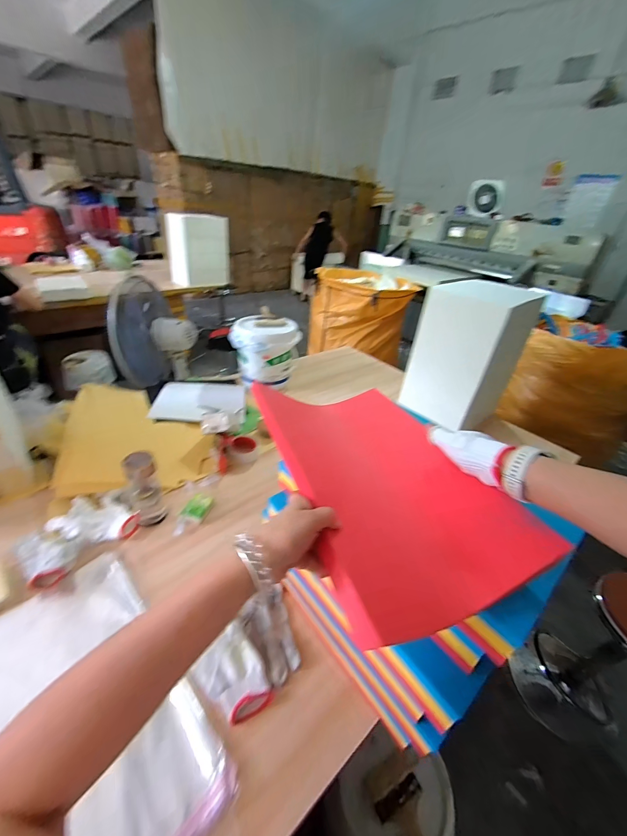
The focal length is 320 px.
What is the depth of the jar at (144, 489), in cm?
77.6
